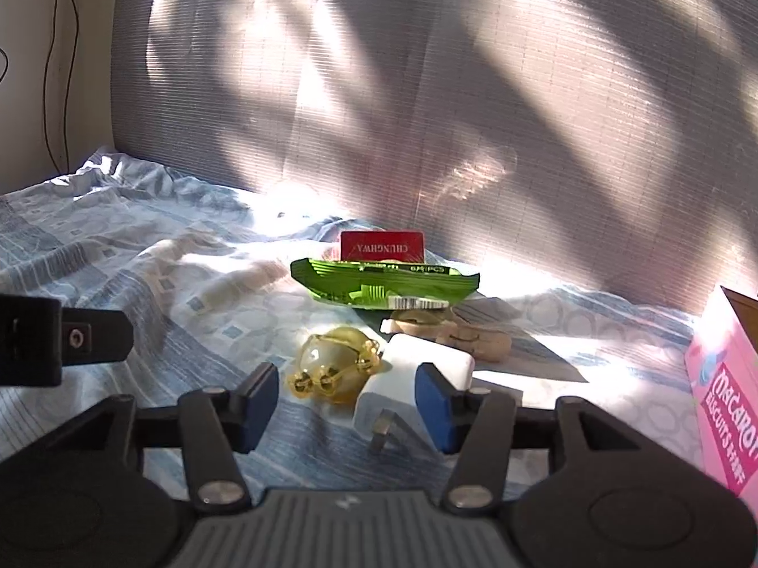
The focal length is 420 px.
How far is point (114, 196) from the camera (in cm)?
43.3
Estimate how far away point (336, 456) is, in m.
0.17
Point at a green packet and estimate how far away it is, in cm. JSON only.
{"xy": [383, 282], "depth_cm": 21.1}
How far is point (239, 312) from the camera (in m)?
0.27
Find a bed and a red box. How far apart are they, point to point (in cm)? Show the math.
Bed: pixel (71, 248), depth ≈ 29.4 cm
Red box: pixel (383, 247), depth ≈ 27.2 cm
Difference across the image ≈ 24.9 cm
Depth difference = 29.4 - 27.2 = 2.2 cm
Total distance = √(difference across the image² + depth difference²) = √(24.9² + 2.2²) = 25.0 cm
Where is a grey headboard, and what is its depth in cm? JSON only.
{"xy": [411, 78], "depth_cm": 33.7}
